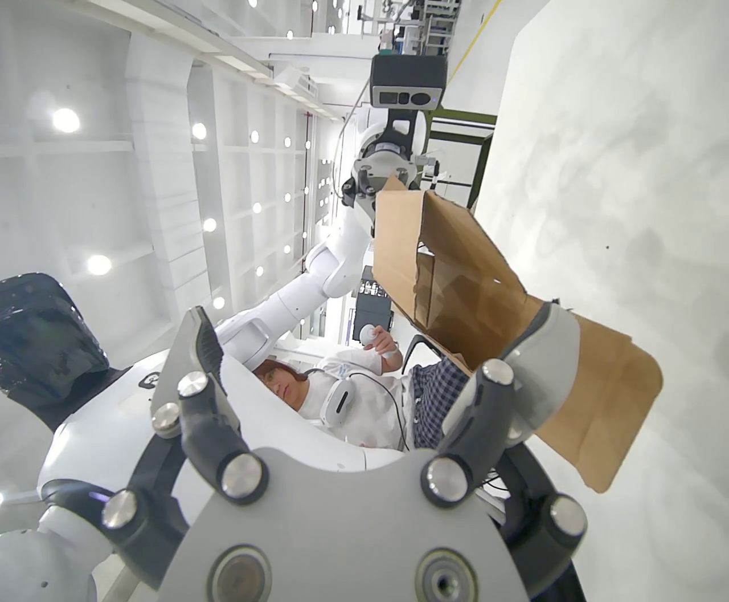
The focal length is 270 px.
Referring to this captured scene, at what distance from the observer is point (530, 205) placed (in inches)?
16.11

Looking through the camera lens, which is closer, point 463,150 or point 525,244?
point 525,244

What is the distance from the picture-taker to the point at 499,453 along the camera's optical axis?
0.07 meters

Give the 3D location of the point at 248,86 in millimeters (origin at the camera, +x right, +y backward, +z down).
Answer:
(-2159, -5202, -3989)

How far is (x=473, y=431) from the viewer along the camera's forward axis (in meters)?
0.07

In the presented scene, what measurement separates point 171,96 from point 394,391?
538.6 cm

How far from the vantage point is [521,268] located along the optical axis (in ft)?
1.36

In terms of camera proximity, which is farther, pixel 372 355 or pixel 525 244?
pixel 372 355

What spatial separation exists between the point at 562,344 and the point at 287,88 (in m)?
6.91

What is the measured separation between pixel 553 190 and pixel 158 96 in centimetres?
541.0

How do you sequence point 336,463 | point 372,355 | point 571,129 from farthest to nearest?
point 372,355, point 336,463, point 571,129

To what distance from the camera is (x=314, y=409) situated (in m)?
0.94

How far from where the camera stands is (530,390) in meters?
0.08

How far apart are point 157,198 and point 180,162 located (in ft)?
2.43

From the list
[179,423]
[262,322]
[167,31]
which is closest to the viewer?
[179,423]

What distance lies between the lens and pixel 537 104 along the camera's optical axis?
16.09 inches

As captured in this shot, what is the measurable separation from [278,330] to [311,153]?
763.0 centimetres

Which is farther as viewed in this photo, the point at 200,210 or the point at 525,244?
the point at 200,210

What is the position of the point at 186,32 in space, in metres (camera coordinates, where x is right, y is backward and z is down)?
(-2.244, -3.284, -3.366)

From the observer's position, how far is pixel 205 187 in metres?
4.90

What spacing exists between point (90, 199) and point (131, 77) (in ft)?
5.87

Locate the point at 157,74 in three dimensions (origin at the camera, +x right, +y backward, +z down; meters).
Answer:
(-2.892, -3.662, -3.089)

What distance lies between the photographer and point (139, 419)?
1.060ft
